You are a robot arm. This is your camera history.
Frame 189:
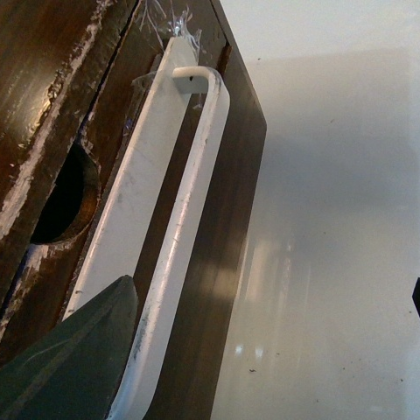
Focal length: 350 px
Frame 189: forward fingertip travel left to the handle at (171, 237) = 4 cm
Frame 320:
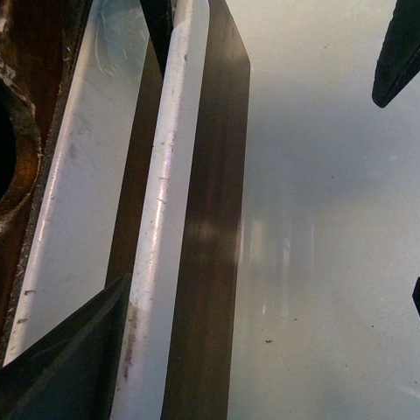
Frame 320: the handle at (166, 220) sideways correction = left: 3 cm
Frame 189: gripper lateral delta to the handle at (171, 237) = left: 4 cm
